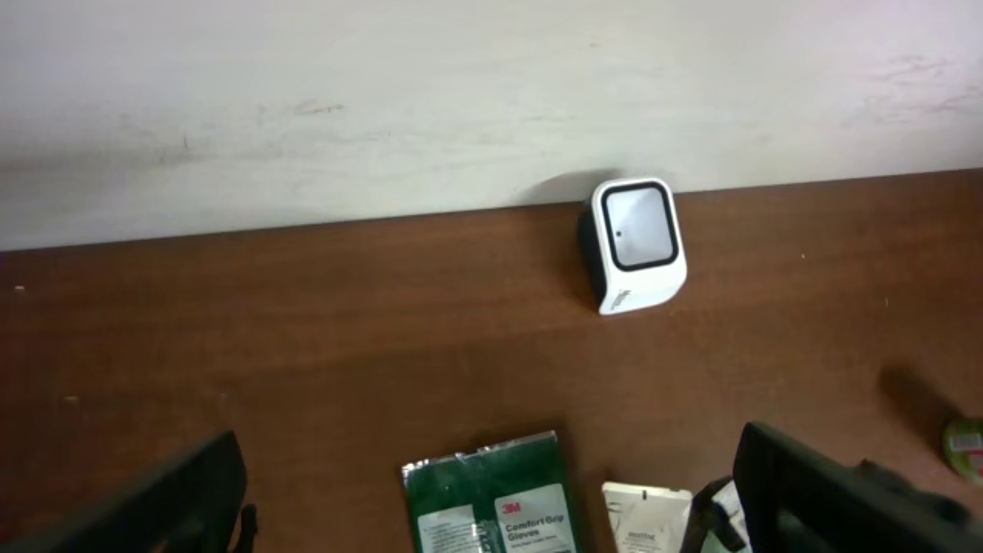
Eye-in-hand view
the green container at (x=489, y=500) ahead of fingertips along the tool axis	9.2 in
sideways alignment to the green container at (x=489, y=500)	Left: 0.2 in
required vertical fingertip shift to the green container at (x=489, y=500), wrist frame	Down: 11.5 in
